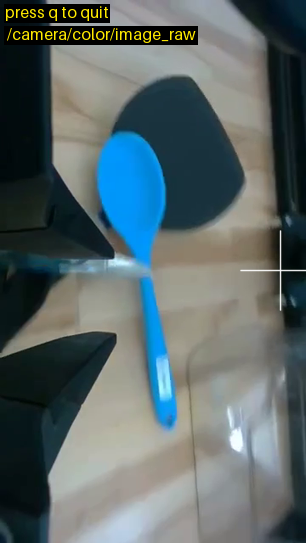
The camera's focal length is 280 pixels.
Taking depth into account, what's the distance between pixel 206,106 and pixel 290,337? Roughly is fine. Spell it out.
thirty-two centimetres
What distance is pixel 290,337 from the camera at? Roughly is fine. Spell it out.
thirty-eight centimetres
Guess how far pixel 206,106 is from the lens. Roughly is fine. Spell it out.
twenty-three centimetres
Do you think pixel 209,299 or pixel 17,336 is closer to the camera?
pixel 17,336
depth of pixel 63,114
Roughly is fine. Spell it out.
twenty-three centimetres
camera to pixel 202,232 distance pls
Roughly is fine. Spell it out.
thirty-one centimetres
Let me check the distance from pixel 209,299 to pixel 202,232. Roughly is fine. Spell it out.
eight centimetres
